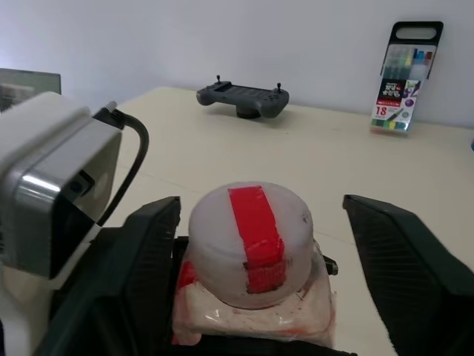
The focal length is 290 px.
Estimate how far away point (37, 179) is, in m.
0.080
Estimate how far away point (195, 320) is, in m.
0.084
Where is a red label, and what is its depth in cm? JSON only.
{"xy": [264, 245], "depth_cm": 7.7}
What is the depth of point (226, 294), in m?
0.081
